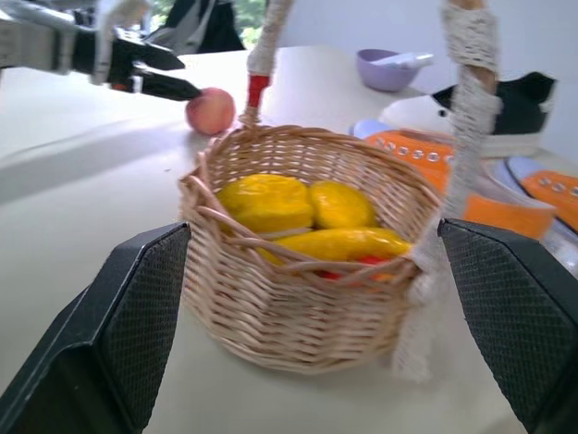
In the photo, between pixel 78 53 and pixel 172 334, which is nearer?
pixel 172 334

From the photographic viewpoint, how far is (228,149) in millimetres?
298

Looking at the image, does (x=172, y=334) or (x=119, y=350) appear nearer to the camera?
(x=119, y=350)

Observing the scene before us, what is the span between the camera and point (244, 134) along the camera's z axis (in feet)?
1.00

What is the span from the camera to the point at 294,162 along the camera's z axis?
0.35 meters

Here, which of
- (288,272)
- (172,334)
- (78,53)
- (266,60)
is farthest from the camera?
(78,53)

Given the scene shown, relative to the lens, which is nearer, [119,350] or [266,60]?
[119,350]

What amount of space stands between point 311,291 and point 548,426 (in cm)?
13.1

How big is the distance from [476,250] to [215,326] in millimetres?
184

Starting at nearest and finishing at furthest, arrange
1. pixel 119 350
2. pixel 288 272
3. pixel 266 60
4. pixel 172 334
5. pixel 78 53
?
1. pixel 119 350
2. pixel 172 334
3. pixel 288 272
4. pixel 266 60
5. pixel 78 53

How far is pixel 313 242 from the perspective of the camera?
295 millimetres

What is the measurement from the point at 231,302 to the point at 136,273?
0.15 m

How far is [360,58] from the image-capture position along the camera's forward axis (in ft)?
2.47

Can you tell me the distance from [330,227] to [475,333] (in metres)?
0.23

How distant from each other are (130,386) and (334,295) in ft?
0.45

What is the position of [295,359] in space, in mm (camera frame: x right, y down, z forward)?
(4, 87, 223)

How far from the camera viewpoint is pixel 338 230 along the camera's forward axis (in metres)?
0.30

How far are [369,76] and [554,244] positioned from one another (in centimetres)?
50.1

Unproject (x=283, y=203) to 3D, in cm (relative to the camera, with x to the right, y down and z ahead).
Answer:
(-0.4, -1.1, 30.0)

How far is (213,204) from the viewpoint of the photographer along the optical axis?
0.686ft

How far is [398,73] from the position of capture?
27.75 inches

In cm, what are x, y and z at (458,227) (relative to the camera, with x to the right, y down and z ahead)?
(4.5, 0.3, 9.6)

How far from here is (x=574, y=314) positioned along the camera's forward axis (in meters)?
0.06
